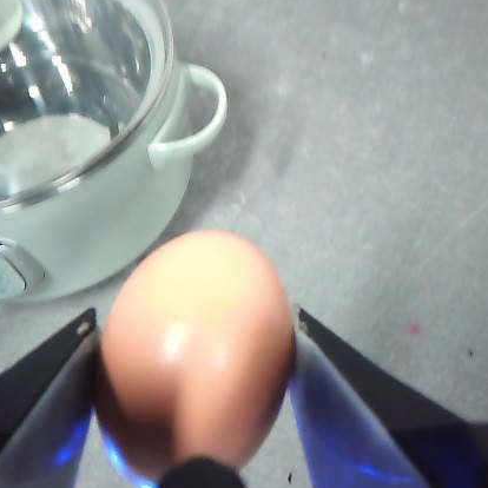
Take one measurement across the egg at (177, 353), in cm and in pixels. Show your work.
Real size ≈ 4.0 cm
Endpoints: (100, 346), (290, 365)
Apparent size = √((290 - 100)² + (365 - 346)²) = 191 px
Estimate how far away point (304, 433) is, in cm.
11.1
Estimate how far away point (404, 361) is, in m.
0.365
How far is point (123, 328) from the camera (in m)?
0.108
